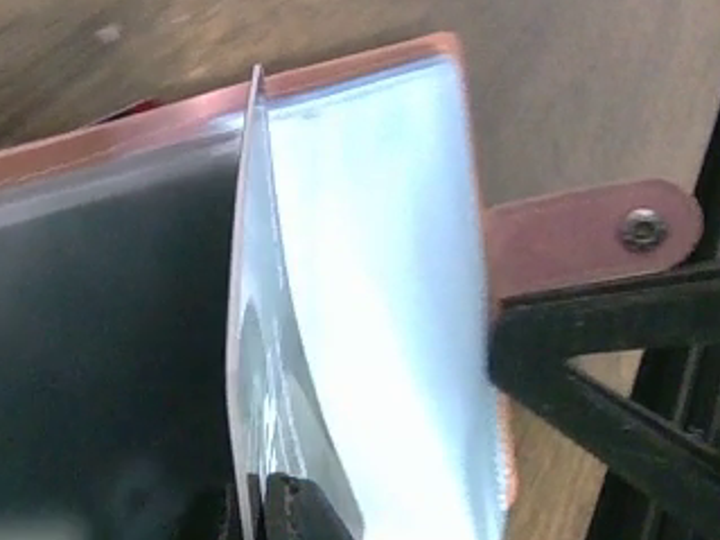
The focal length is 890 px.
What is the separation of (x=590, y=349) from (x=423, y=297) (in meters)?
0.035

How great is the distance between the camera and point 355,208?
0.497ft

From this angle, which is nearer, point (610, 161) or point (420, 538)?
point (420, 538)

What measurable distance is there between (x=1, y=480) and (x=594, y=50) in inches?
8.93

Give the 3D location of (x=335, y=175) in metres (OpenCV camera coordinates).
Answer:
(-0.004, -0.016, 0.146)

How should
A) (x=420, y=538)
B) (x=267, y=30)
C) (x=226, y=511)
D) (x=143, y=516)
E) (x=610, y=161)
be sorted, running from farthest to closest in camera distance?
(x=610, y=161) > (x=420, y=538) > (x=267, y=30) > (x=143, y=516) > (x=226, y=511)

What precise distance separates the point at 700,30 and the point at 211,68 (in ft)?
1.064

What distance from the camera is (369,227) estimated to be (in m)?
0.155

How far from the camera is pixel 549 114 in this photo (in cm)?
23.9

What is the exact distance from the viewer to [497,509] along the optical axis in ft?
0.618

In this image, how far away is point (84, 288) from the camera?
0.098m

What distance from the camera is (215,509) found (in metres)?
0.083

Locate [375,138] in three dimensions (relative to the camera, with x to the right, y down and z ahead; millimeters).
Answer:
(2, -23, 155)

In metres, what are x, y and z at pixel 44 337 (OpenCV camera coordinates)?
(-0.034, 0.007, 0.093)

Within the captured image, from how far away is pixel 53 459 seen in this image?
9.5cm

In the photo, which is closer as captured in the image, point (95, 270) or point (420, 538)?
point (95, 270)

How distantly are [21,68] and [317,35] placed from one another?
0.202ft

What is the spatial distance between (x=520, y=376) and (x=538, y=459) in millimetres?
61

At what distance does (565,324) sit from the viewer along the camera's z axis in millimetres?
176

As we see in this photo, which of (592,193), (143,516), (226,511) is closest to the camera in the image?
(226,511)

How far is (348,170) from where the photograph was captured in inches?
5.90

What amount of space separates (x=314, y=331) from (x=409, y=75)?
0.168 ft

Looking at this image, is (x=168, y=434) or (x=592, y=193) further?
(x=592, y=193)
